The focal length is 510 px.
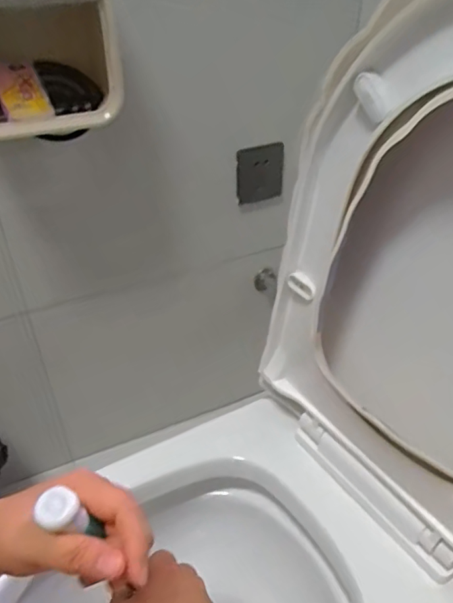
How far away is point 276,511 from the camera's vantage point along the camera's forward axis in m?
0.576

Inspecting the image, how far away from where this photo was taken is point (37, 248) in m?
0.929

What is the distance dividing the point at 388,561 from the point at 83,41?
661 millimetres

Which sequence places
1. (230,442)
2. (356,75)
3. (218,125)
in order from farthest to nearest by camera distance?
(218,125), (230,442), (356,75)

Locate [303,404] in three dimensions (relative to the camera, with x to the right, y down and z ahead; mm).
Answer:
(87, 122, 564)

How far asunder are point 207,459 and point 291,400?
0.117 m

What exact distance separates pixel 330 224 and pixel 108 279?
1.962ft

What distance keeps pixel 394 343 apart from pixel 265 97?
532mm

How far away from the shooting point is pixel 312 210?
0.509 m

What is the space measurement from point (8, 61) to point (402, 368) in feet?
1.841

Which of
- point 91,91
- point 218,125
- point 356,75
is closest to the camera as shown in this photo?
point 356,75

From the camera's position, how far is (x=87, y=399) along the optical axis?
4.185 ft

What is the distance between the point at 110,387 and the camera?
4.177 ft

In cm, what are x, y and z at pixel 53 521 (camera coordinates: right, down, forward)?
(-9.2, 12.0, 26.0)

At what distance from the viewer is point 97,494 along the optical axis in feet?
0.927

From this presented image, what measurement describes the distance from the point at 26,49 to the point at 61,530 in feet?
1.833

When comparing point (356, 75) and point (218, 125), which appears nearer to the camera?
point (356, 75)

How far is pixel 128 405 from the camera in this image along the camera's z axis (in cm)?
132.3

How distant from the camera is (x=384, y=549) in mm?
492

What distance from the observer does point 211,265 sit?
999mm

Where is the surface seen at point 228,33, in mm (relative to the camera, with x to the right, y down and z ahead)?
(4, -356, 776)
